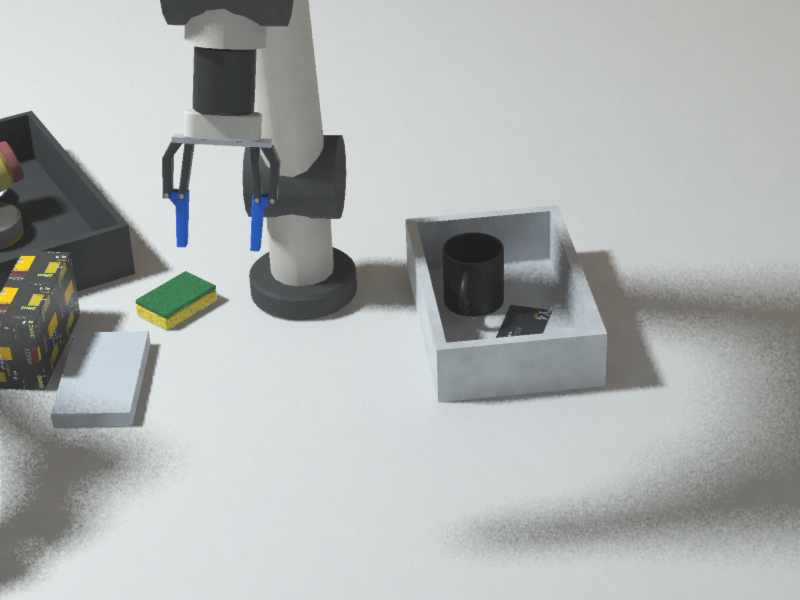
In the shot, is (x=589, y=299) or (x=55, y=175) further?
(x=55, y=175)

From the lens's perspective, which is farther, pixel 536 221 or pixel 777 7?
pixel 777 7

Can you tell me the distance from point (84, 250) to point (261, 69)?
1.329ft

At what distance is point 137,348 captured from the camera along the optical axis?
224.0cm

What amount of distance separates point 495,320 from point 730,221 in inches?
15.68

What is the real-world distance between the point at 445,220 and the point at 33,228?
1.916 feet

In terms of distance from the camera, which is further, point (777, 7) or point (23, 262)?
point (777, 7)

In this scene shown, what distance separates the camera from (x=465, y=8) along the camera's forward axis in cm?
308.6

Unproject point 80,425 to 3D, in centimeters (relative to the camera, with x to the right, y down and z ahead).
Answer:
(-37.3, 14.6, 214.3)

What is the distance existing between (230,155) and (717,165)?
2.306 feet

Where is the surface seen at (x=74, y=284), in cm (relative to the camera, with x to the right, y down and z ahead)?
(-41.0, -2.0, 231.3)

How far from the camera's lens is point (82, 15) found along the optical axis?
10.223ft

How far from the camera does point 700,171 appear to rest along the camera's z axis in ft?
8.52

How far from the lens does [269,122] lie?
7.120ft

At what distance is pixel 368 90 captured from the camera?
111.98 inches

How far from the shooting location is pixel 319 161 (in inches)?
87.51

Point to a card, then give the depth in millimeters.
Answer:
[523,321], 2290 millimeters

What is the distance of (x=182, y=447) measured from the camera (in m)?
2.10
